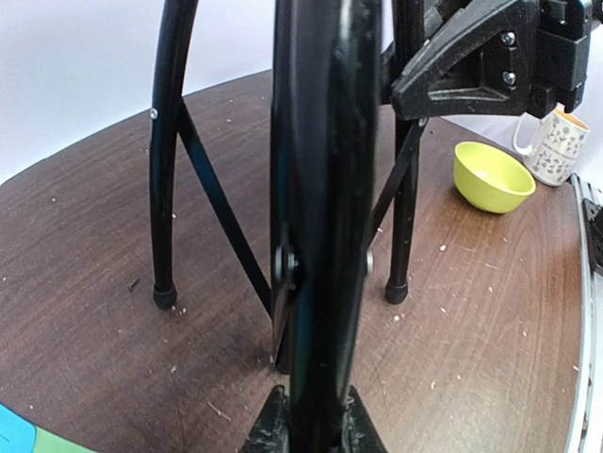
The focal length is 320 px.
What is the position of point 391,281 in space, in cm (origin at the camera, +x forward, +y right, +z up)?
(23.7, 6.3, -3.5)

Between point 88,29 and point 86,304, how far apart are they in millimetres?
426

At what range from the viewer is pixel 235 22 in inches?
21.98

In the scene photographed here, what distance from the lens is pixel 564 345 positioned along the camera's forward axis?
0.22 m

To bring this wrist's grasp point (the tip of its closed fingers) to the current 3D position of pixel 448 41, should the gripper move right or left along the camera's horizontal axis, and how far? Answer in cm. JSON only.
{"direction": "right", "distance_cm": 5.5}

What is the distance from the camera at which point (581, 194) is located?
43.9 centimetres

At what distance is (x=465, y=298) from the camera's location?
25.7cm

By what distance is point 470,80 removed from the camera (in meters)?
0.13

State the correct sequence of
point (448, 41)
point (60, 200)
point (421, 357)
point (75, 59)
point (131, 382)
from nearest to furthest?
point (448, 41)
point (131, 382)
point (421, 357)
point (60, 200)
point (75, 59)

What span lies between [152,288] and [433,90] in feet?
0.79

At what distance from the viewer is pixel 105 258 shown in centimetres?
25.2

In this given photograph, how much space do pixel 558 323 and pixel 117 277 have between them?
41.6cm

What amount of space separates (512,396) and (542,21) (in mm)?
248

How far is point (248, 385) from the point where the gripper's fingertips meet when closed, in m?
0.12

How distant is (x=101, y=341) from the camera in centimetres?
19.6

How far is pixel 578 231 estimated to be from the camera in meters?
0.35

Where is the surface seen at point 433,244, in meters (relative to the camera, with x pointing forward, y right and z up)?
(0.304, 0.125, -0.009)

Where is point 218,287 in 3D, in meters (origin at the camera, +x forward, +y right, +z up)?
(0.245, -0.074, -0.041)

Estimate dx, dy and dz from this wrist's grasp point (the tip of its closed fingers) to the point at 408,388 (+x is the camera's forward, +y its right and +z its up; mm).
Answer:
(105, 68, -53)

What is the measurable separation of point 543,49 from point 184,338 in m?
0.28

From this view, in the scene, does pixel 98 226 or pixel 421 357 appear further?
pixel 98 226

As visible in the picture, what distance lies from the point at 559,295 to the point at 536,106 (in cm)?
24.6

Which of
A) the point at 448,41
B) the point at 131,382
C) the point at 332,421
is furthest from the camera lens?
the point at 131,382

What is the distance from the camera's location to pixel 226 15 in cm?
53.2

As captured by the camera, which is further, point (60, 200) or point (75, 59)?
point (75, 59)

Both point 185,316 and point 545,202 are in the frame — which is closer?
point 185,316

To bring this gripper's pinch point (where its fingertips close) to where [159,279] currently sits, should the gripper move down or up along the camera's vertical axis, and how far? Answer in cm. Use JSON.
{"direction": "up", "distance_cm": 2.3}
